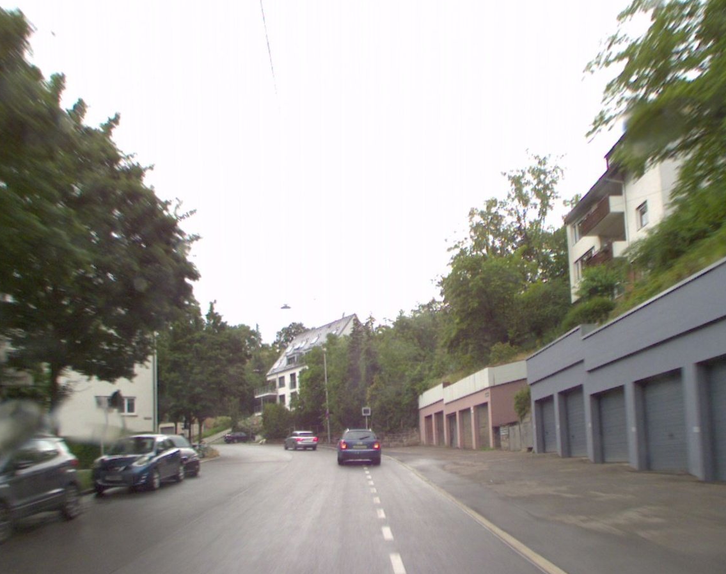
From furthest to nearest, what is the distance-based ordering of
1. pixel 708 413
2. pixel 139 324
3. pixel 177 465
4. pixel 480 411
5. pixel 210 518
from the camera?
pixel 480 411, pixel 139 324, pixel 177 465, pixel 708 413, pixel 210 518

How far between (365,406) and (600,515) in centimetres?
4146

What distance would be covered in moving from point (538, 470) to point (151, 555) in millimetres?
12471

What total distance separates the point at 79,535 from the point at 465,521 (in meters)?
5.83

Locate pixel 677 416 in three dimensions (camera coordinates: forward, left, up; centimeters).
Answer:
(1442, -738, -305)

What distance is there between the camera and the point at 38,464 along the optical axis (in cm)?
1012

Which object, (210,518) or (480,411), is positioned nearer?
(210,518)

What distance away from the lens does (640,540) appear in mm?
6861

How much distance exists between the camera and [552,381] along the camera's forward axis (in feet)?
74.6

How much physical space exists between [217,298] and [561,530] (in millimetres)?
42560

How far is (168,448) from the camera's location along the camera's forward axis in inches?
700

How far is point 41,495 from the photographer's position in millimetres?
9896

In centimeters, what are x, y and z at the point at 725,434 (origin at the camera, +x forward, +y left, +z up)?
(1259, -746, -302)

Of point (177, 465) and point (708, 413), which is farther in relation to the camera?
point (177, 465)

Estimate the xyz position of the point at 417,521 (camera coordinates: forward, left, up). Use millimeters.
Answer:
(9032, -831, -3536)

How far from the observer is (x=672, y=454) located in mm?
14516

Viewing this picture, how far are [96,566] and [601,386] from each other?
1555 cm

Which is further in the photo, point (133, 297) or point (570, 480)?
point (133, 297)

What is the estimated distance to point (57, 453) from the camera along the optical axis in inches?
434

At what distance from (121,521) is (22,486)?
163 centimetres

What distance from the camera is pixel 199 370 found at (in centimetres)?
4358

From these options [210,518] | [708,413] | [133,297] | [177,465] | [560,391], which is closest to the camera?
[210,518]

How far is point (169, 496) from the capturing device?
13827mm
